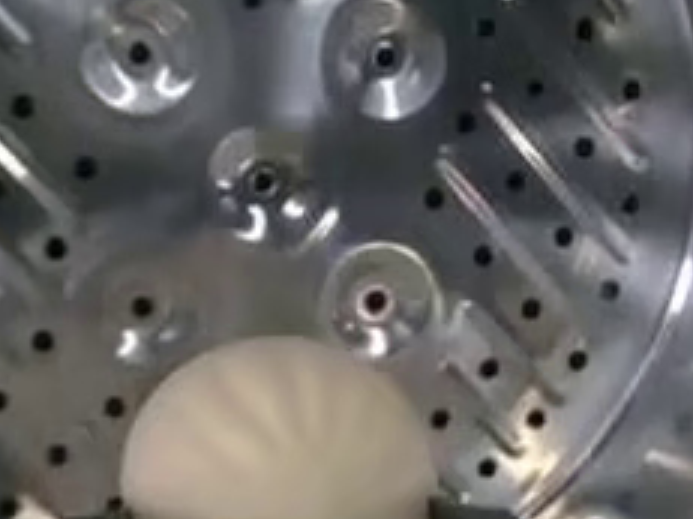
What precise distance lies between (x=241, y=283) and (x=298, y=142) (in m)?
0.04

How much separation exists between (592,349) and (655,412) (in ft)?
0.09

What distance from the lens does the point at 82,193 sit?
0.939ft

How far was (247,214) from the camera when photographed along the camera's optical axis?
0.30 meters

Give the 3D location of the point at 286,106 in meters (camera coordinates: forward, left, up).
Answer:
(0.295, 0.019, 0.045)

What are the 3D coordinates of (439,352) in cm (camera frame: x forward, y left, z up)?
(31.7, -2.9, -3.0)

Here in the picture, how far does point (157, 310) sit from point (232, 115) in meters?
0.06

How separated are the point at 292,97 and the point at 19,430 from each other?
0.425 ft

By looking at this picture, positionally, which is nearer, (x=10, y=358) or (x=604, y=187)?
(x=10, y=358)

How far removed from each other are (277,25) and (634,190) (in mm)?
127

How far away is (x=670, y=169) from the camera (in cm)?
32.7

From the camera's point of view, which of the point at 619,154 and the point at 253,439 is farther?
the point at 619,154

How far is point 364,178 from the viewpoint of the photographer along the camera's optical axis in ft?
1.00

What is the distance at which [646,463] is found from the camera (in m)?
0.31

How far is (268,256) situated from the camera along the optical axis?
0.30m

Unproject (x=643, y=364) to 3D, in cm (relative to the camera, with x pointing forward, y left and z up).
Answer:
(33.0, -9.6, -3.5)

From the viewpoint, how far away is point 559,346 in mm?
326

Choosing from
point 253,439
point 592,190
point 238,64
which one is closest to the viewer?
point 253,439

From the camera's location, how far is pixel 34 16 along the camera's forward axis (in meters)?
0.27

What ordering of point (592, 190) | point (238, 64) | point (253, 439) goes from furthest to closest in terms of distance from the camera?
1. point (592, 190)
2. point (238, 64)
3. point (253, 439)

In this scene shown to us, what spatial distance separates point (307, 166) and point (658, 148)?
0.12 metres

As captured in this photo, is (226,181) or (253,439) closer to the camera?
(253,439)

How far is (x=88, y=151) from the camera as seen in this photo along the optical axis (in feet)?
0.93
